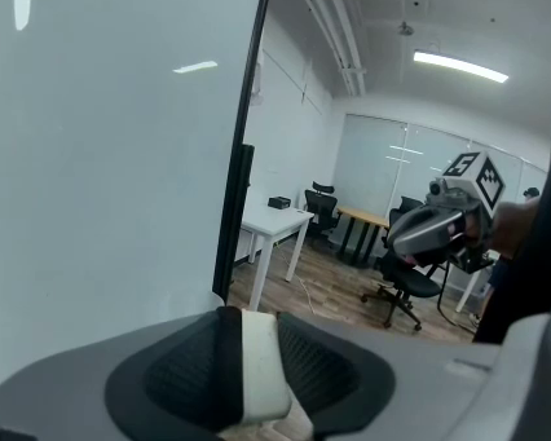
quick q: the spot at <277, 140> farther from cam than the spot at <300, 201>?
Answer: No.
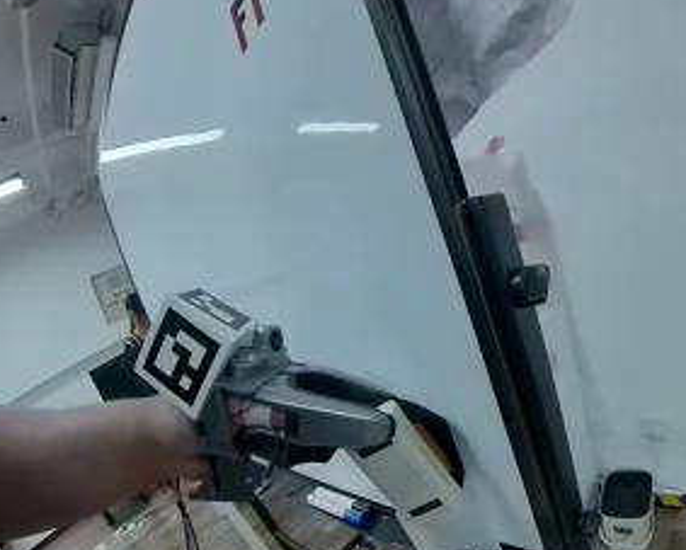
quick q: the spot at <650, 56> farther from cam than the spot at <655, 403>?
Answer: No.
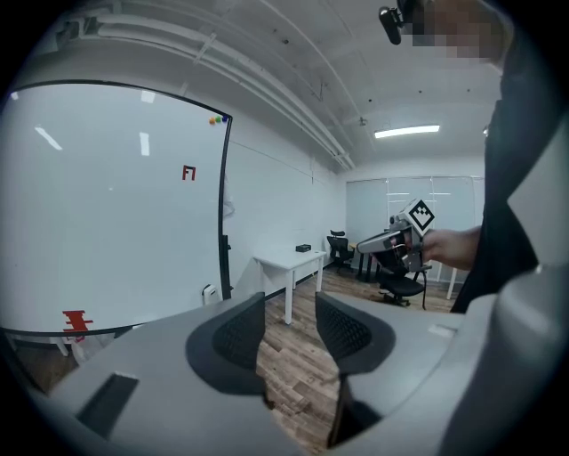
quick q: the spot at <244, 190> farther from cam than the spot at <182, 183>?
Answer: Yes.
